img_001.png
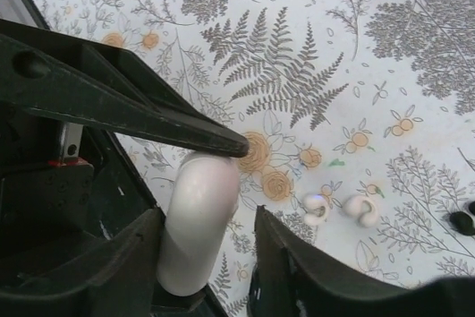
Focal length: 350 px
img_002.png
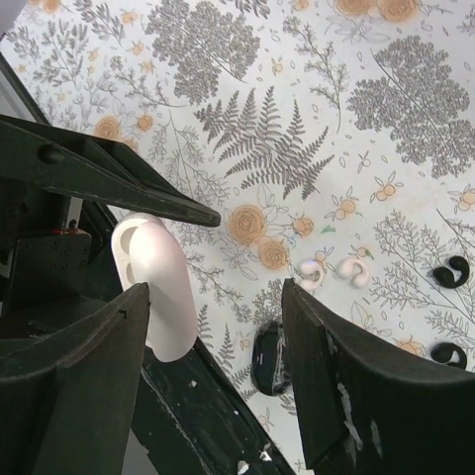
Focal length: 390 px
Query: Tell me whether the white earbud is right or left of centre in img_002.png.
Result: right
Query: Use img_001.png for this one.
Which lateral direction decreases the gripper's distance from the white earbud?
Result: right
